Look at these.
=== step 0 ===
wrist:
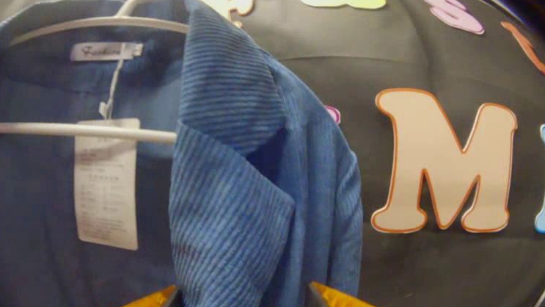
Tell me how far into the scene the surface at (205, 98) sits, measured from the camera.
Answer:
approx. 4.2 in
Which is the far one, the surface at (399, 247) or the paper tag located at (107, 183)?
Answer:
the surface at (399, 247)
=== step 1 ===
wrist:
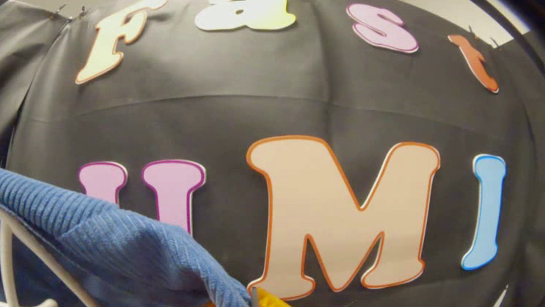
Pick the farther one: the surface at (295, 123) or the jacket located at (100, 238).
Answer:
the surface at (295, 123)
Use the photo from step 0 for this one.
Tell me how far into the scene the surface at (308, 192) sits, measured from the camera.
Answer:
approx. 6.0 in
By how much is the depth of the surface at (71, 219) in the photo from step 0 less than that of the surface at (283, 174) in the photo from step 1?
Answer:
8.9 in
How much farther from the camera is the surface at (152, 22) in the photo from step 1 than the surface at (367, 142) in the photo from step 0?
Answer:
3.6 in
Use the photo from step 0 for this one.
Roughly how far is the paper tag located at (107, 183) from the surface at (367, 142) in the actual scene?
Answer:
approx. 16.0 in
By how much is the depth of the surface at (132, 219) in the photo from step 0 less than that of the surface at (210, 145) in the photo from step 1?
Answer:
9.7 in
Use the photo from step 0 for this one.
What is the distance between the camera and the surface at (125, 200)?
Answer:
approx. 4.5 in
